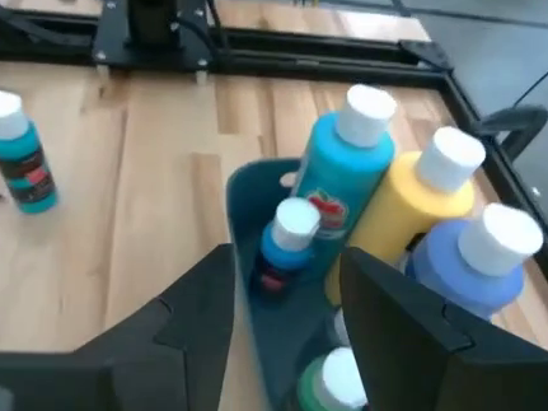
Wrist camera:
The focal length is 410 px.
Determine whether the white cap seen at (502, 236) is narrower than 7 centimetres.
Yes.

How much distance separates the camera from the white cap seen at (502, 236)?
17.6 centimetres.

